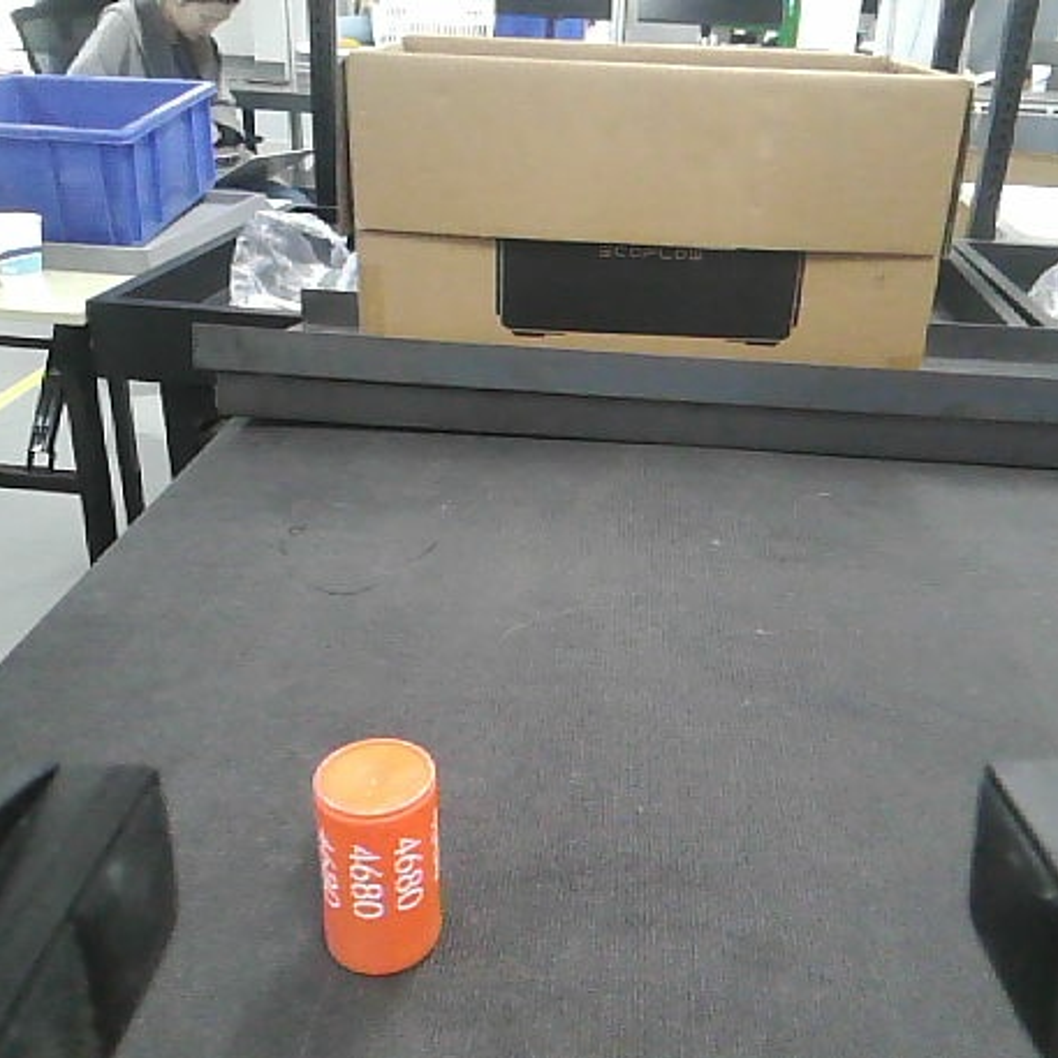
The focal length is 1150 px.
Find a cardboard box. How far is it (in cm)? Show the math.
Location: (714, 202)
Opposite edges: (355, 180), (949, 215)
Apparent size = √((949 − 355)² + (215 − 180)²) = 595 px
Real size ≈ 46.1 cm
Depth = focal length × real size / apparent size = 1150 × 46.1 / 595 = 89.1 cm
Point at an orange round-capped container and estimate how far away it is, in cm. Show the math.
Location: (380, 781)
Opposite edges: (373, 739), (382, 973)
Apparent size = √((382 − 373)² + (973 − 739)²) = 234 px
Real size ≈ 8.9 cm
Depth = focal length × real size / apparent size = 1150 × 8.9 / 234 = 43.7 cm
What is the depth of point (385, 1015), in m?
0.435
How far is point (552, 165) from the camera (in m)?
0.884
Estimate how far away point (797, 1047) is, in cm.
43.0
